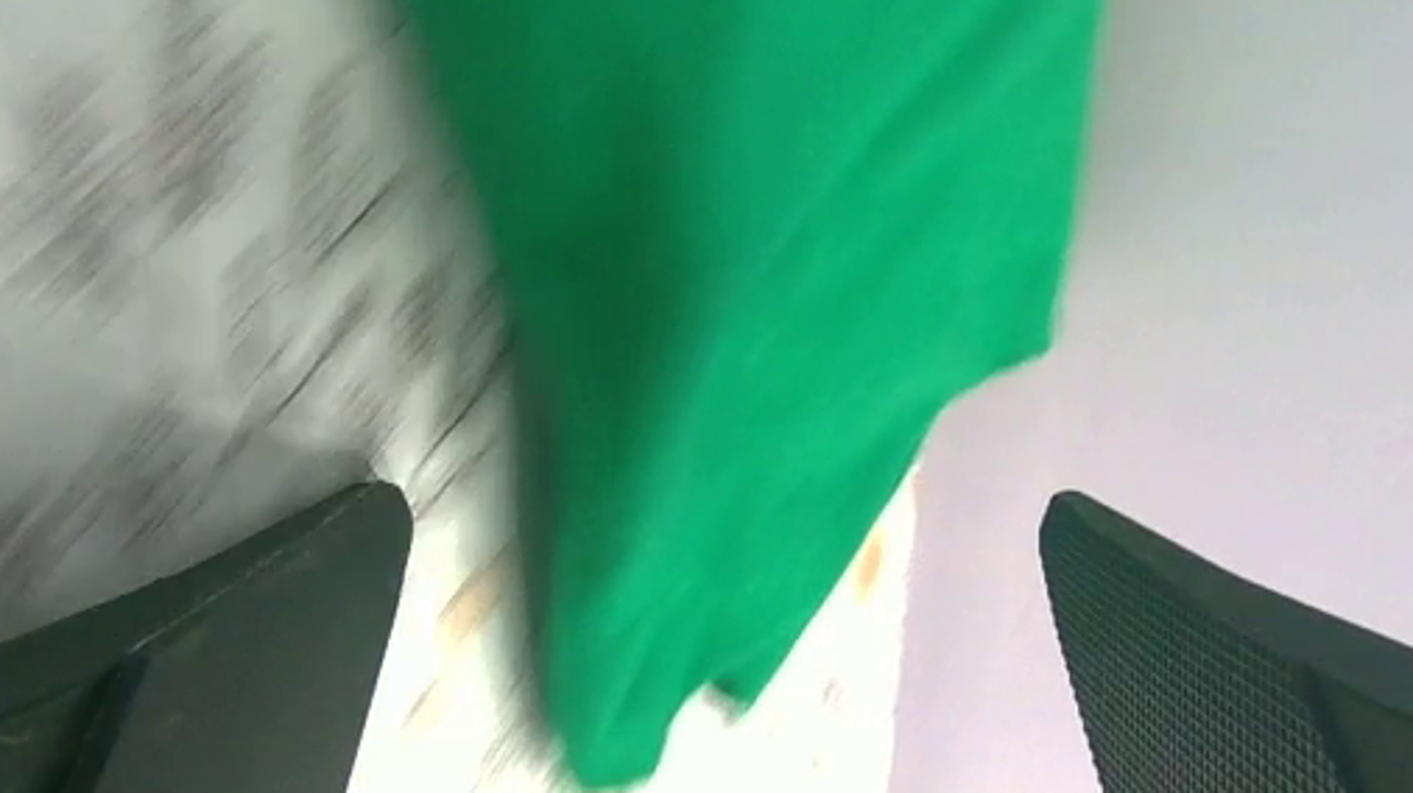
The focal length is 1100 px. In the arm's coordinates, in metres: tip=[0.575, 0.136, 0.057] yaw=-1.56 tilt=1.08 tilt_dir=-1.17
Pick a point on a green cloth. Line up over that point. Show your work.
Green cloth: pixel (830, 20)
Going straight down, the gripper lands at: (628, 483)
Error right in the picture ≈ 0.045 m
Error up in the picture ≈ 0.056 m
Picture right, in the arm's axes = (cos(yaw), sin(yaw)) = (cos(-1.56), sin(-1.56)) = (0.011, -1.000)
Picture up, in the arm's axes = (-sin(yaw), cos(yaw)) = (1.000, 0.011)
Move = error right * picture right + error up * picture up = 0.045 * (0.011, -1.000) + 0.056 * (1.000, 0.011) = (0.056, -0.044) m
New position = tip + move = (0.575, 0.136) + (0.056, -0.044) = (0.631, 0.092) m
Length of the move = sqrt(0.056^2 + (-0.044)^2) = 0.071 m
Lined up to begin with (within 0.02 m)? 0.071 >= 0.02, so no
